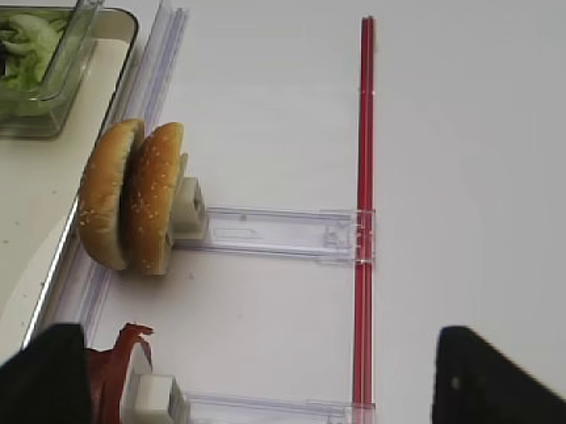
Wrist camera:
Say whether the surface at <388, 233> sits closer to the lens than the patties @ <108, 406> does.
Nope
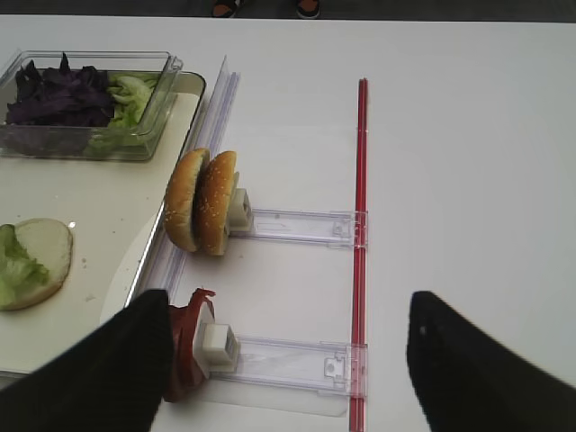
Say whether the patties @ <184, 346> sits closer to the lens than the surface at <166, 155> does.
Yep
